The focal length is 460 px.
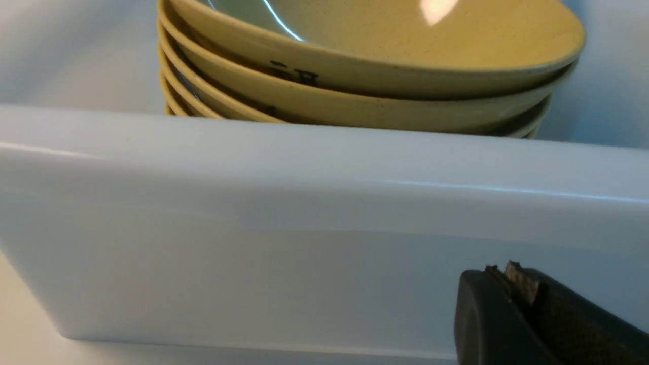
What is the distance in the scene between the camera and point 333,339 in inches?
9.13

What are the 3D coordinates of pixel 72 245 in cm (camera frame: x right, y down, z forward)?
(-9.7, 2.2, 17.5)

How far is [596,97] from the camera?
0.35 m

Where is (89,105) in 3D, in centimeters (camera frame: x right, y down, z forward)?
(-14.4, -5.0, 27.9)

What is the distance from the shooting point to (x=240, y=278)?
189 millimetres

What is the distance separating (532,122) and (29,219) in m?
0.21

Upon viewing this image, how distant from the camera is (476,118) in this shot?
0.617 feet

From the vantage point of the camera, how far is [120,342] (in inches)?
9.61

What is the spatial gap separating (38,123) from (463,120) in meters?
0.15

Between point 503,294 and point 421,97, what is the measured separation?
0.10 m

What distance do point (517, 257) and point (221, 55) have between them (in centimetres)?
13.9

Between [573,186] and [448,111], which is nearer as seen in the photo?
[573,186]

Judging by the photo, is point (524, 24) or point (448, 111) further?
point (524, 24)

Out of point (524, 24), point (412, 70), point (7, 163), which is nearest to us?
point (7, 163)

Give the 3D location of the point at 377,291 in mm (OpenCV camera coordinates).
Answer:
(22, 44, 194)

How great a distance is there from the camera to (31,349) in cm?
23.9

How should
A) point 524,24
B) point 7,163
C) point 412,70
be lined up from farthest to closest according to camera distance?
point 524,24 → point 412,70 → point 7,163

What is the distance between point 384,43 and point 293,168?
0.22 meters

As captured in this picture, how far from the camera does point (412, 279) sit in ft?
0.61

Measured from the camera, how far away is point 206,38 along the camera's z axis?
188 mm

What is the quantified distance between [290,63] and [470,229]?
0.291ft

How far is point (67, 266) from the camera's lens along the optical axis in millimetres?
187

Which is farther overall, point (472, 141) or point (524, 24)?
point (524, 24)
